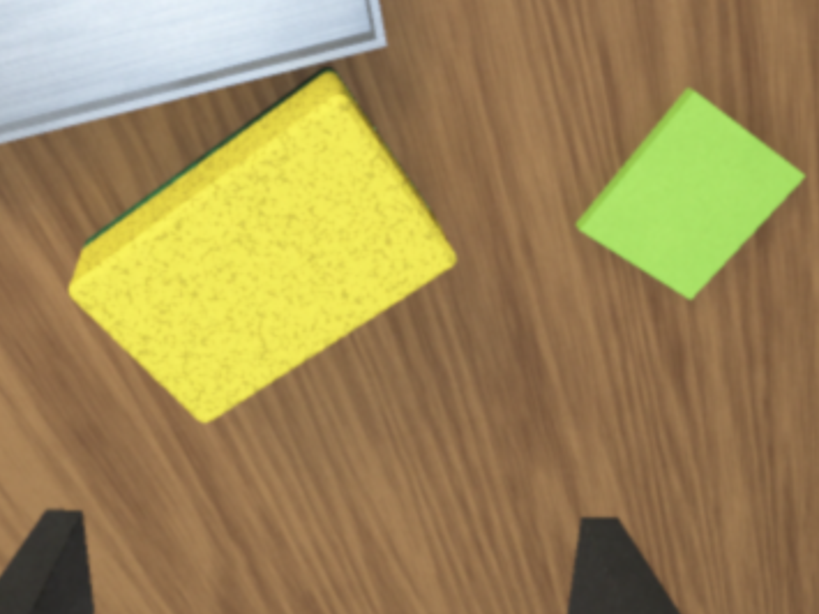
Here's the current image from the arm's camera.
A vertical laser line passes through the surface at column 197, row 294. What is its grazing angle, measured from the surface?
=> approximately 90°
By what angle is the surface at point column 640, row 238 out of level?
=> approximately 0°
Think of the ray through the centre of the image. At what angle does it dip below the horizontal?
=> approximately 58°
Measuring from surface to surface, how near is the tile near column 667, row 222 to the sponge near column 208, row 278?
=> approximately 5.1 centimetres
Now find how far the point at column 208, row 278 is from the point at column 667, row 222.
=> approximately 16.1 centimetres
